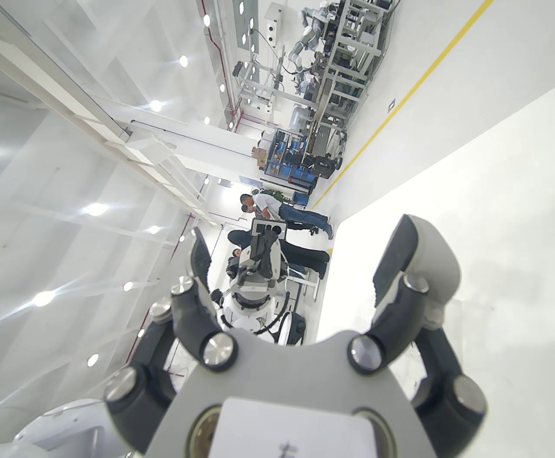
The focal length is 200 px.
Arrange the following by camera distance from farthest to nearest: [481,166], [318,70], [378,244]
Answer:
1. [318,70]
2. [378,244]
3. [481,166]

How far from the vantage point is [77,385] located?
12.656ft

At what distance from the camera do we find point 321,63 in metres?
3.390

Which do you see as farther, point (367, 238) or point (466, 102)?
point (466, 102)

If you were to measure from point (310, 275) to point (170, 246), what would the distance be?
445.9 centimetres

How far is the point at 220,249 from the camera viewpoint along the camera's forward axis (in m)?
6.032

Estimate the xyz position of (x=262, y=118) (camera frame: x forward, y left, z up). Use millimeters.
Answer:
(5498, 903, 2752)

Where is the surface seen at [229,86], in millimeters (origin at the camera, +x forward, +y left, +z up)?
(5217, 1760, 3465)

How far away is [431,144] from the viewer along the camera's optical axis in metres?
1.399

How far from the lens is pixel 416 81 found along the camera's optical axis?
72.41 inches

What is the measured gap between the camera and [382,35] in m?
3.219

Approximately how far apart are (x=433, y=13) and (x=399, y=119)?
3.373ft

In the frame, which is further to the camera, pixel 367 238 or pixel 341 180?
pixel 341 180

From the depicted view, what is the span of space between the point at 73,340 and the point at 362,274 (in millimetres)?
5730

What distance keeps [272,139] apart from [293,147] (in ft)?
1.599

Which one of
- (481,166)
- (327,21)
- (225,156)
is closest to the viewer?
(481,166)

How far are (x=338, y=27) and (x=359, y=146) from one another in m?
1.834

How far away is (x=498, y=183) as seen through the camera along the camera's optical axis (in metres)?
0.263

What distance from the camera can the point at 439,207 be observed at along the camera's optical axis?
34.8 centimetres

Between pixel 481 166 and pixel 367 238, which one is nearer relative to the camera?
pixel 481 166

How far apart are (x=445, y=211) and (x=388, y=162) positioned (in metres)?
1.807

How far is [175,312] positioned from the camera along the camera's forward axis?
0.072m

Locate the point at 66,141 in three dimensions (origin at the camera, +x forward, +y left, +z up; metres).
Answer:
(2.752, 3.257, 1.048)
